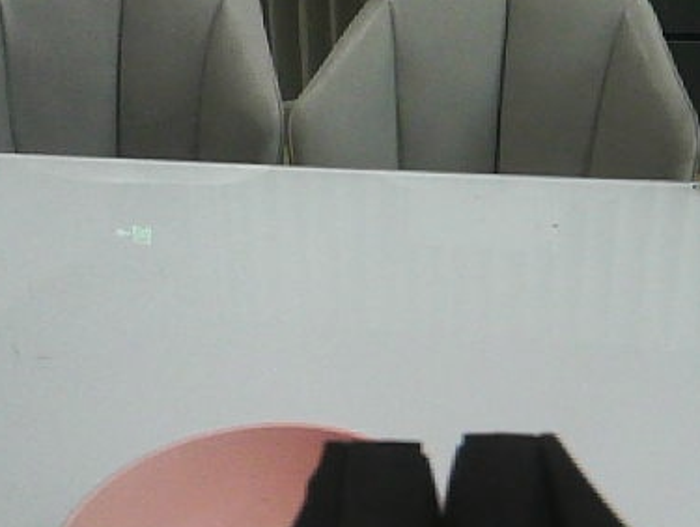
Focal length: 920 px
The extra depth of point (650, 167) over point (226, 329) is 43.0 centimeters.
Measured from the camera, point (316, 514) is 9.6 centimeters away.
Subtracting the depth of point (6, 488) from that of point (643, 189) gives 38.9 centimeters.
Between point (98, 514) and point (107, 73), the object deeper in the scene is point (107, 73).
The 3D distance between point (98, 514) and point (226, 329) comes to 26.0 centimeters.
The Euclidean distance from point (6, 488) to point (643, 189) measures 60.6 centimeters.
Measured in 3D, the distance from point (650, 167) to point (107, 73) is 72.2 centimeters.
